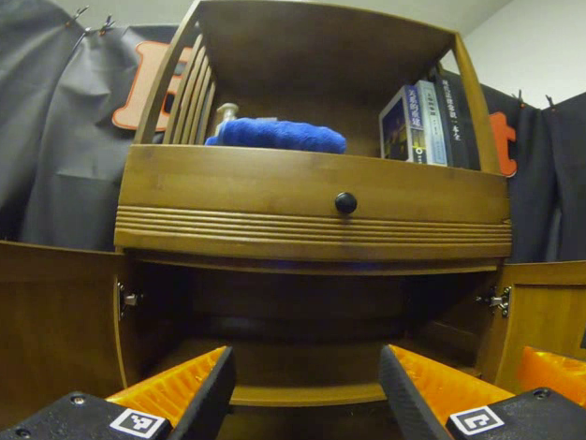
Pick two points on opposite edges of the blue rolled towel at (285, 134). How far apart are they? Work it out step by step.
Physical size ≈ 17.0 cm
Edge pixels: (218, 130), (344, 138)
Size in pixels = √((344 - 218)² + (138 - 130)²) = 126 px
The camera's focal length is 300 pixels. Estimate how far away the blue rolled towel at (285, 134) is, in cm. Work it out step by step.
Distance from the camera = focal length · physical size / size in pixels = 300 · 17.0 / 126 = 40.5 cm
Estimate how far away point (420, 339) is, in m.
0.55
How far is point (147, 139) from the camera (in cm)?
36.7
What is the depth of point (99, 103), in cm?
62.8
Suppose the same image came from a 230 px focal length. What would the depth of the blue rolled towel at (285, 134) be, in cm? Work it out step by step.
Distance from the camera = focal length · physical size / size in pixels = 230 · 17.0 / 126 = 31.0 cm
